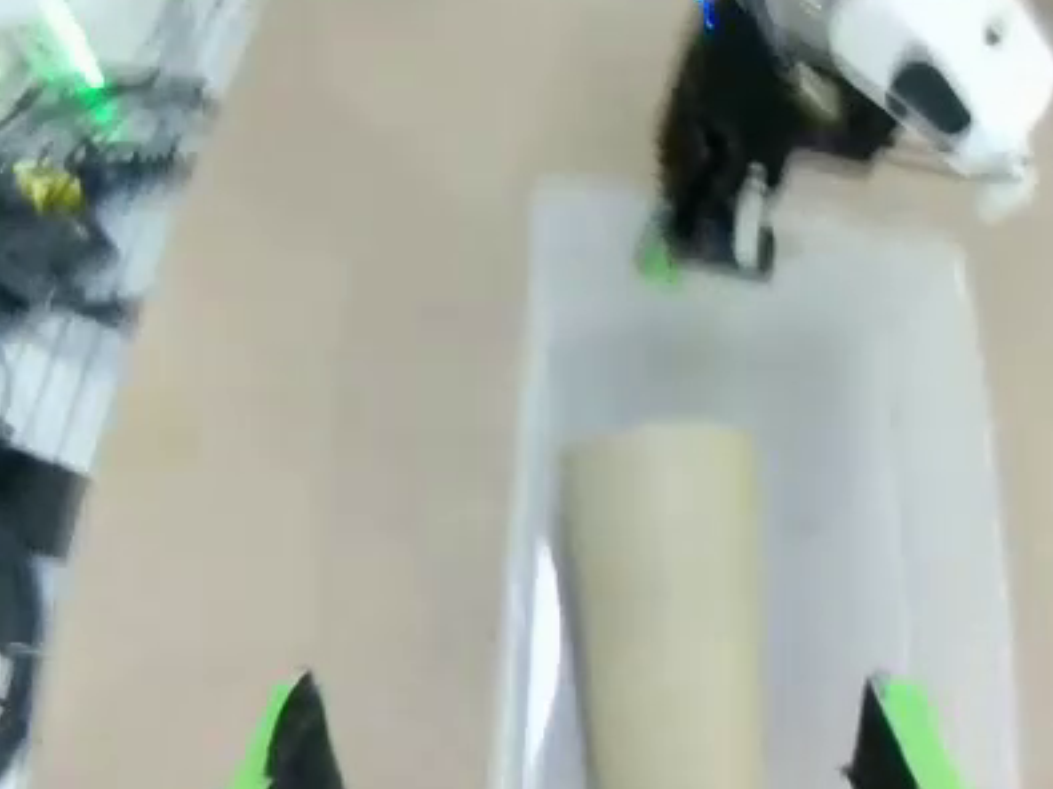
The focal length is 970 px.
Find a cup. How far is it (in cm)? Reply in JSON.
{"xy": [665, 603], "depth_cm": 36.4}
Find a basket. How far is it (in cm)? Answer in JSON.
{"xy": [534, 547], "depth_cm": 44.7}
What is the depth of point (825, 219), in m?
0.544
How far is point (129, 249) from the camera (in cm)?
65.0
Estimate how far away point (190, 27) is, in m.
0.732
